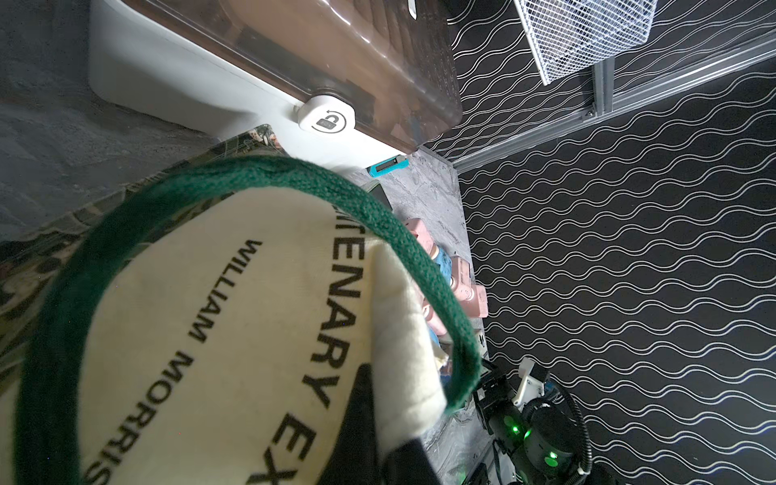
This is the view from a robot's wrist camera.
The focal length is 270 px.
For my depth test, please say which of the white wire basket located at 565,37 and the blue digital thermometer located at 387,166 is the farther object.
blue digital thermometer

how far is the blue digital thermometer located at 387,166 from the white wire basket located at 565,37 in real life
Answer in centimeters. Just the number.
32.8

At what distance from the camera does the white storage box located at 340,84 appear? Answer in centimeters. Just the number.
23.7

